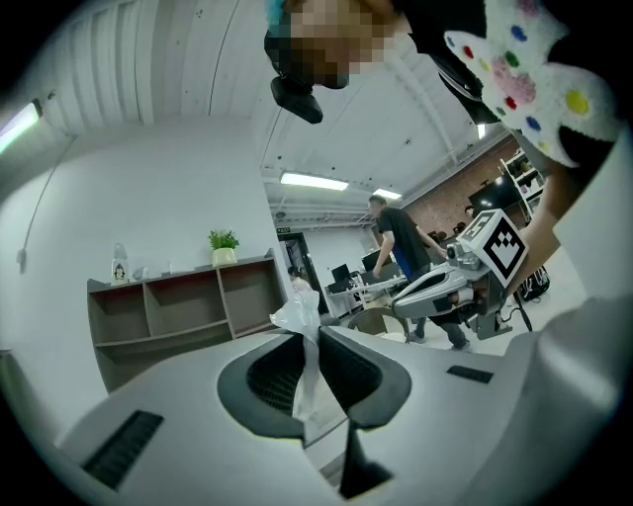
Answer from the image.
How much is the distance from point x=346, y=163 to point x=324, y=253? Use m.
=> Approximately 2.57 meters.
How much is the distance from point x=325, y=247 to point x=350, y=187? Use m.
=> Approximately 1.97 meters.
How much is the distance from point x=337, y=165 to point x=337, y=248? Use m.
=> Approximately 2.63 meters.
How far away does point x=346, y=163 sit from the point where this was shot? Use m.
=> About 2.50 meters.
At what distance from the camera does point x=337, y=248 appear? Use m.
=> I'd say 4.66 meters.
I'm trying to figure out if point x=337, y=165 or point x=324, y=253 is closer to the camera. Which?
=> That's point x=337, y=165.
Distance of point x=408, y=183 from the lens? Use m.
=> Roughly 3.80 meters from the viewpoint.
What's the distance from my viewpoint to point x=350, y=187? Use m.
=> Estimated at 3.08 meters.
